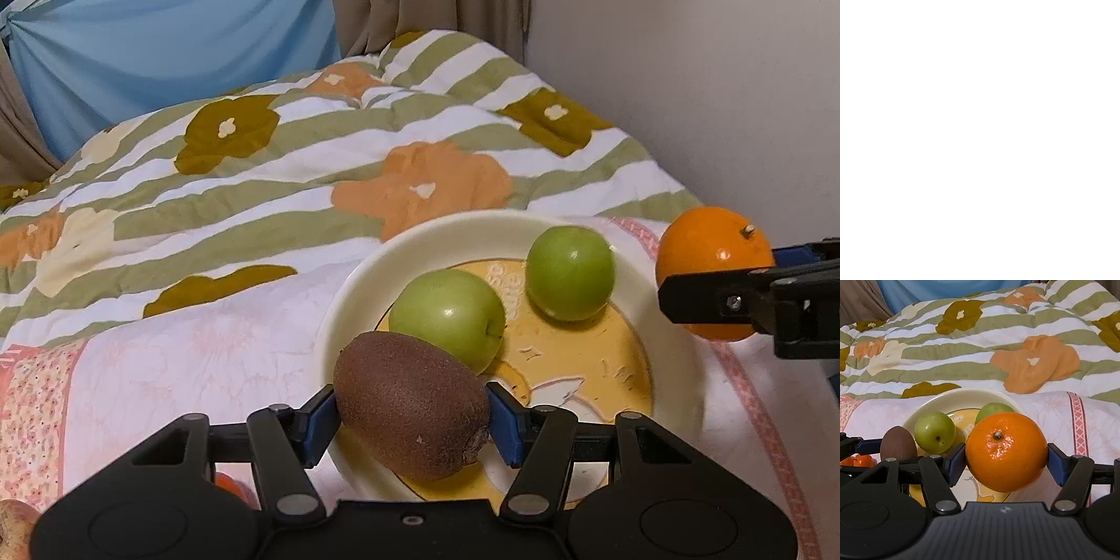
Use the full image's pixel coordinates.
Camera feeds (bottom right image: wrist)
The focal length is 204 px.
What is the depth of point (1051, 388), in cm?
54.4
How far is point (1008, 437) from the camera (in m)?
0.116
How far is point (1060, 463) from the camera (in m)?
0.100
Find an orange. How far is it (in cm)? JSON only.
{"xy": [1006, 451], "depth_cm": 11.2}
